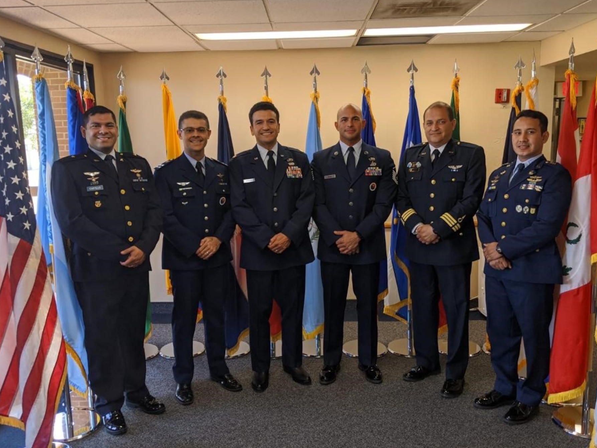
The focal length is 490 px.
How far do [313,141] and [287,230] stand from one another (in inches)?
47.3

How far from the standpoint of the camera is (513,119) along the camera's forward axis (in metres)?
3.47

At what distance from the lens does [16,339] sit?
7.46 feet

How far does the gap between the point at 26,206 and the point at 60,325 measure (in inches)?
25.1

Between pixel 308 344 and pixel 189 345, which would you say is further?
pixel 308 344

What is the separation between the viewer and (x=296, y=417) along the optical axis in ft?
9.17

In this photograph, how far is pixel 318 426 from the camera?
8.85ft

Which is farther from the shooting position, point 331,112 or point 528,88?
point 331,112

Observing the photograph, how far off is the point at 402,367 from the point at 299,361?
776 millimetres

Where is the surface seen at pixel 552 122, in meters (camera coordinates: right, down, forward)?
(2.65, -1.06, 5.08)

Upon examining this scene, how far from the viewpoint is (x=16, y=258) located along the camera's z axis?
90.5 inches

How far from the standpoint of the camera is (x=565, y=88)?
2840 millimetres

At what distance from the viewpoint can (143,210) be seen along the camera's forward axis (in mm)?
2717

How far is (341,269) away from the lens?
123 inches

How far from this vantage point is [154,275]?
507cm

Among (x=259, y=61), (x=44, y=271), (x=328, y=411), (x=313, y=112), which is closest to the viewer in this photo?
(x=44, y=271)

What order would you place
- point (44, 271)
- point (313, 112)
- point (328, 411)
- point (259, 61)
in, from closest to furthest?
point (44, 271)
point (328, 411)
point (313, 112)
point (259, 61)

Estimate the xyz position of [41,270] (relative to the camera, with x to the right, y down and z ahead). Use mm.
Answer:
(-1257, 226, 2377)

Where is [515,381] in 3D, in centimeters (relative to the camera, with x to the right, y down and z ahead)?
(127, 92, 284)

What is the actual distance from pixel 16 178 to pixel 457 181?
238 centimetres

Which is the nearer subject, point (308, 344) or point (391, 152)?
point (308, 344)

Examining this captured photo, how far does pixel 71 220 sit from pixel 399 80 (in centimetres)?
339

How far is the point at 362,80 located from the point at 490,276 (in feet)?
8.56
